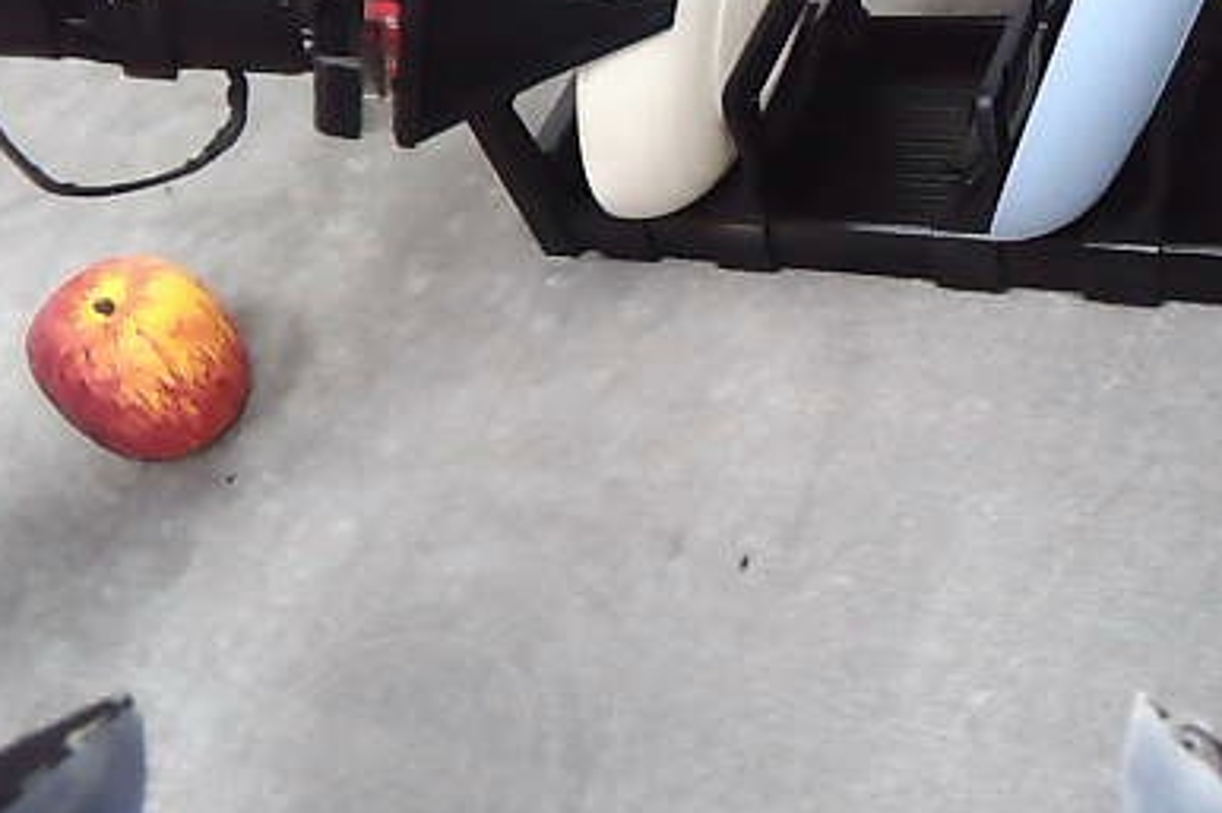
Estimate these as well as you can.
Is a finger opening of 4 cm wide enough for the apple? -> Nope
State which way the apple must move sideways for it to be horizontally centred in the photo. -> right
